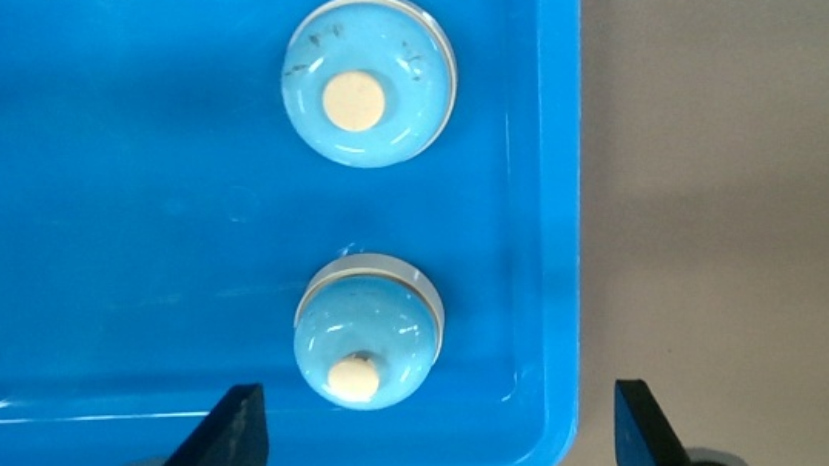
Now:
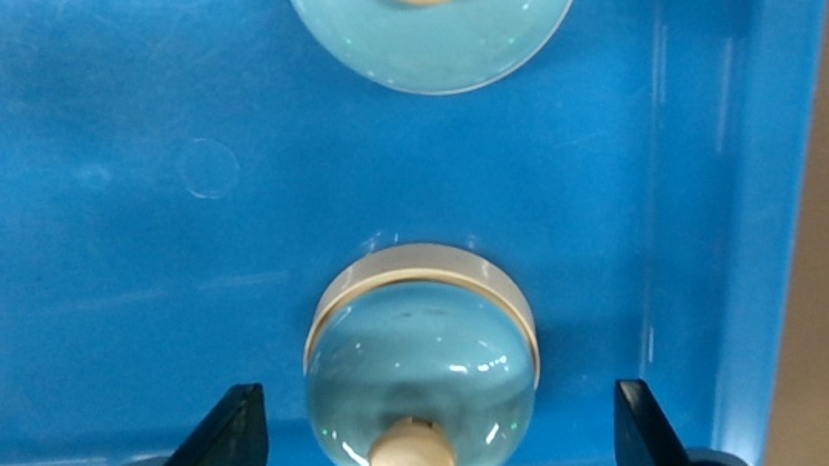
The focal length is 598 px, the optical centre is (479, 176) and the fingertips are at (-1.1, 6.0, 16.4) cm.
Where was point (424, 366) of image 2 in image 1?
[363, 325]
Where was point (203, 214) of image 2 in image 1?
[237, 232]
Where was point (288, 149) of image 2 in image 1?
[289, 193]
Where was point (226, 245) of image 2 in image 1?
[250, 252]
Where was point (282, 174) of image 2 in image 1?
[285, 208]
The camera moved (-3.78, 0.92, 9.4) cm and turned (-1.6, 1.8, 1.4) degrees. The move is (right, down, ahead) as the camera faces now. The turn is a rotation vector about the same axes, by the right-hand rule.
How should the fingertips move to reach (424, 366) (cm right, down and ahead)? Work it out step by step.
Same point in image 1: (363, 325)
Lens distortion: small
With the camera's turn undone = (363, 325) rotated by (1.6, -1.8, -1.4) degrees = (348, 311)
Parallax in x = 348 - 424 = -76 px
Pixels from centre = 348 - 479 = -131 px
Depth = (focal length * move right - pixels from centre * move ahead) / parallax = (598 * (-3.78) - (-131) * 9.4) / (-76) = (-2260.44 - (-1231.4)) / (-76) = -1029.04 / (-76) = 13.5 cm
Right of the camera = (x - centre x) * depth / focal length = (424 - 479) * 13.5 / 598 = -1.2 cm
Down from the camera = (y - centre y) * depth / focal length = (366 - 176) * 13.5 / 598 = 4.3 cm
Offset = (right, down, depth) - fingertips = (-1.2, 4.3, 13.5) - (-1.1, 6.0, 16.4) = (-0.1, -1.7, -2.9) cm
Between the fingers? no
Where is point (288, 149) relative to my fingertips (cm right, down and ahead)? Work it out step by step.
Same point in image 1: (289, 193)
Lens distortion: small
With the camera's turn undone = (289, 193) rotated by (1.6, -1.8, -1.4) degrees = (268, 181)
Parallax in y = 181 - 149 = 32 px
Pixels from centre = 181 - 176 = 5 px
Depth = (focal length * move down - pixels from centre * move ahead) / parallax = (598 * 0.92 - 5 * 9.4) / 32 = (550.16 - 47) / 32 = 503.16 / 32 = 15.7 cm
Right of the camera = (x - centre x) * depth / focal length = (288 - 479) * 15.7 / 598 = -5.0 cm
Down from the camera = (y - centre y) * depth / focal length = (149 - 176) * 15.7 / 598 = -0.7 cm
Offset = (right, down, depth) - fingertips = (-5.0, -0.7, 15.7) - (-1.1, 6.0, 16.4) = (-3.9, -6.7, -0.7) cm
Between the fingers? no
